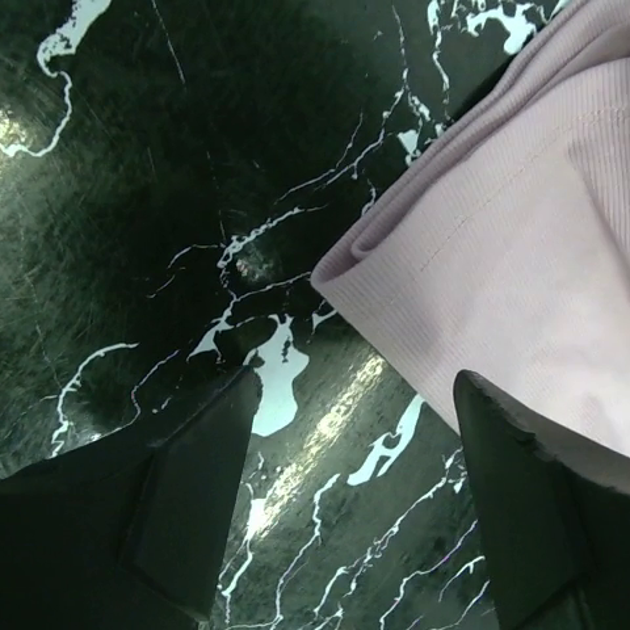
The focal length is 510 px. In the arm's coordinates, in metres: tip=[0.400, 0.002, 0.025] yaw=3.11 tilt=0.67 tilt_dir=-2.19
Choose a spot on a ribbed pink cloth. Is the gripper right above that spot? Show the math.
Ribbed pink cloth: pixel (574, 250)
Spot straight below the gripper: (333, 366)
Error right in the picture: about 0.091 m
Error up in the picture: about 0.033 m
Picture right, in the arm's axes = (cos(yaw), sin(yaw)) = (cos(3.11), sin(3.11)) = (-1.000, 0.032)
Picture up, in the arm's axes = (-sin(yaw), cos(yaw)) = (-0.032, -1.000)
Move = error right * picture right + error up * picture up = 0.091 * (-1.000, 0.032) + 0.033 * (-0.032, -1.000) = (-0.092, -0.030) m
Goal = tip + move = (0.400, 0.002) + (-0.092, -0.030) = (0.308, -0.028) m
Length of the move = sqrt((-0.092)^2 + (-0.030)^2) = 0.097 m
Lined up (within 0.02 m)? 0.097 >= 0.02, so no
